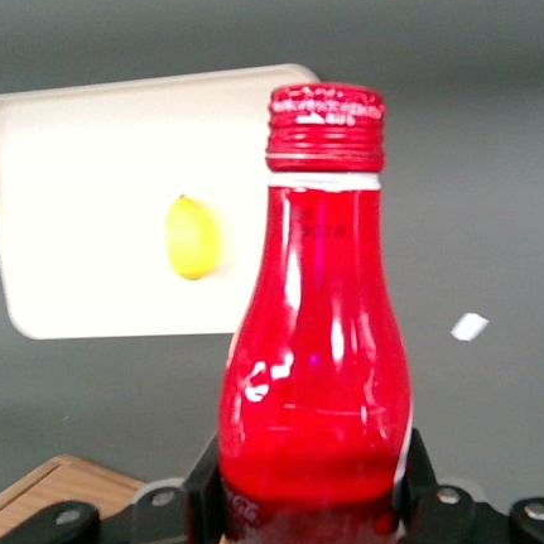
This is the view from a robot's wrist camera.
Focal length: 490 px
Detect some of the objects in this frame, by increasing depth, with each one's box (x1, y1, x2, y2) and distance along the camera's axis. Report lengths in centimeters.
yellow lemon: [165, 196, 221, 280]; 46.0 cm
small white paper piece: [451, 313, 488, 342]; 49.5 cm

